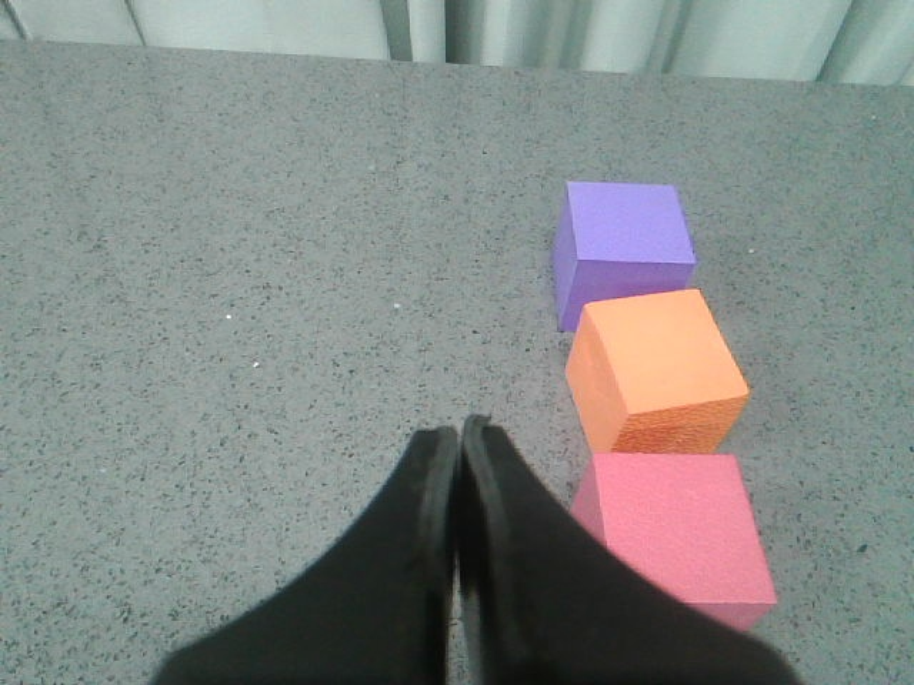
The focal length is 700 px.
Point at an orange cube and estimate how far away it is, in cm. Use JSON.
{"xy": [654, 378], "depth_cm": 31.0}
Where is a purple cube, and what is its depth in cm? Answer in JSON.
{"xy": [623, 243], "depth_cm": 36.6}
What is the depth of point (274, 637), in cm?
6.1
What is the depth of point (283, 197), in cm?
46.2
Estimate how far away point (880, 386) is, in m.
0.39
